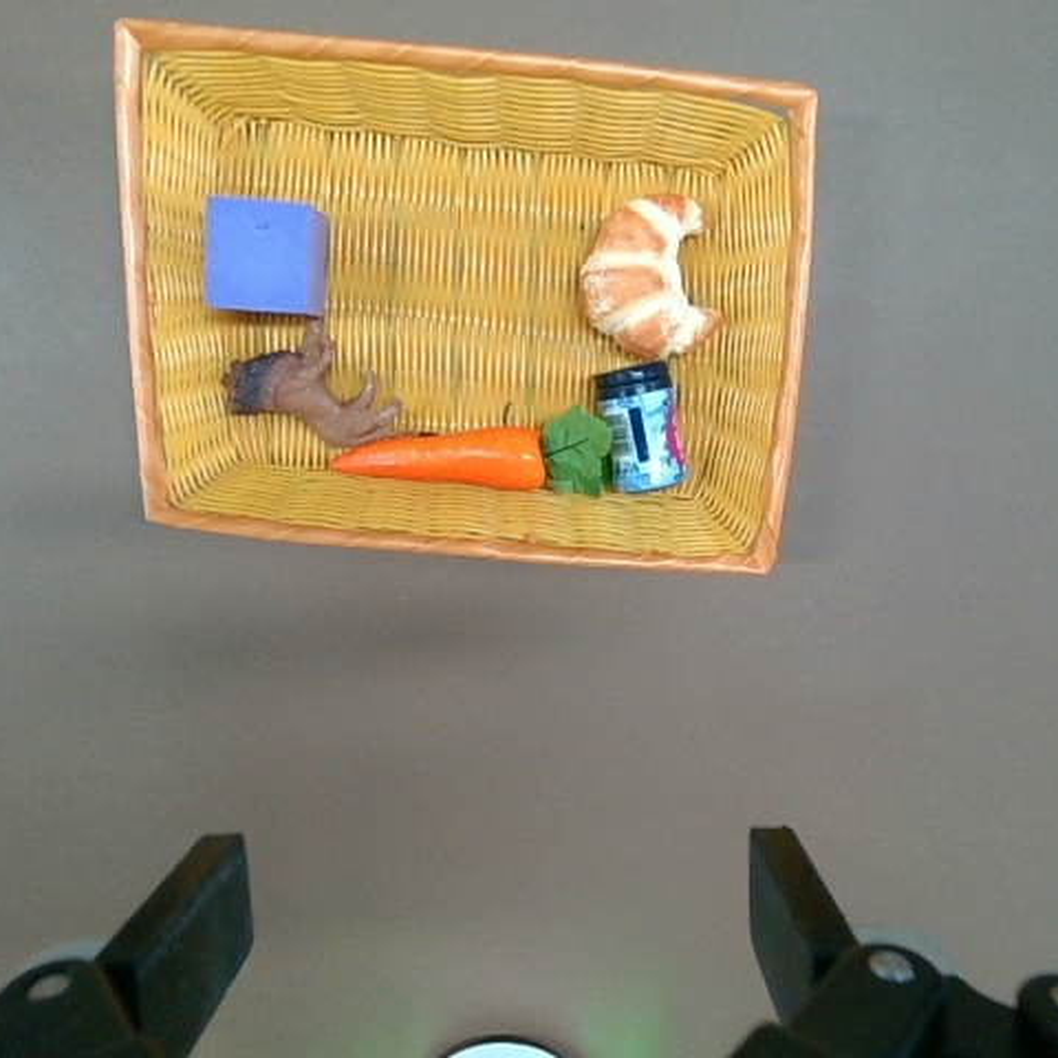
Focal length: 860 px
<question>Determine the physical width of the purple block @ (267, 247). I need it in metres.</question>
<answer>0.068 m</answer>
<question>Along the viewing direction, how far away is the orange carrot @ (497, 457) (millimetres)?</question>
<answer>542 mm</answer>
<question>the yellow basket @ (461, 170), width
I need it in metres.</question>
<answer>0.391 m</answer>
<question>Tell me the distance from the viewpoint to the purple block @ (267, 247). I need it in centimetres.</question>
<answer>48.7 cm</answer>
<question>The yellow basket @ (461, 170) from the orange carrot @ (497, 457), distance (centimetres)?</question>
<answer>18.2 cm</answer>
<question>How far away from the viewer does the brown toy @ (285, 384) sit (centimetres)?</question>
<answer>53.3 cm</answer>
